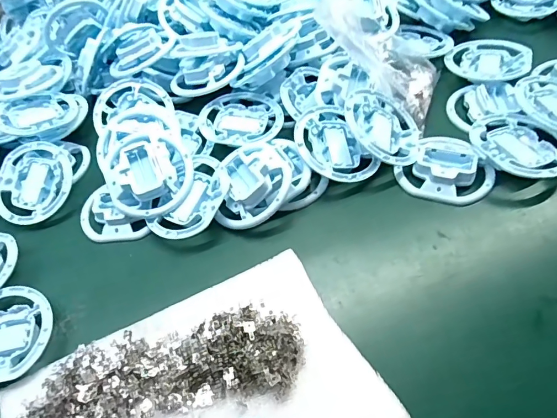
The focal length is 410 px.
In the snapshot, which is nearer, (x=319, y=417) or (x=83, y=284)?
(x=319, y=417)

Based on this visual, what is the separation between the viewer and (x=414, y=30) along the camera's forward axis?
26.72 inches

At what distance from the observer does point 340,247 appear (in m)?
0.440

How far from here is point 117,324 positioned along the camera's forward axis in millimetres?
402

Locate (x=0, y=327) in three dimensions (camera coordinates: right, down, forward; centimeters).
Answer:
(-28.0, 11.9, 38.0)

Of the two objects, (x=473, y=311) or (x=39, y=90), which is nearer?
(x=473, y=311)

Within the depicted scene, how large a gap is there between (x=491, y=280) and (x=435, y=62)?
343mm

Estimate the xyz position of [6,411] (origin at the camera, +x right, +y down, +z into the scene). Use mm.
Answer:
(-240, 178, 326)

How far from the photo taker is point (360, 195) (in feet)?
1.620

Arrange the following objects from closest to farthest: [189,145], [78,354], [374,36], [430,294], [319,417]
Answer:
[319,417], [78,354], [430,294], [189,145], [374,36]

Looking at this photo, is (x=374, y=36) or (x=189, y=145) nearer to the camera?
(x=189, y=145)

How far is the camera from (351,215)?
47.2 centimetres

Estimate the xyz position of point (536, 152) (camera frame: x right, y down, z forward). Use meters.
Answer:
(0.289, -0.060, 0.499)

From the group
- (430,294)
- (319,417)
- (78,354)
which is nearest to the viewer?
(319,417)

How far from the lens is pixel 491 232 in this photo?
443mm

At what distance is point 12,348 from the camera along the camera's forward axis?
362 millimetres

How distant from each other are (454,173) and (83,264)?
42.5 cm

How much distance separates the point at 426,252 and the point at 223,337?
225 mm

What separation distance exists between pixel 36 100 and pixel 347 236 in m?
0.482

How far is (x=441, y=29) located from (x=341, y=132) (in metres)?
0.283

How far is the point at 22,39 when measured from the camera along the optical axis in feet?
2.206

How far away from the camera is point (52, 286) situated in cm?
42.2

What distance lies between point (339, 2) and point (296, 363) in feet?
1.621
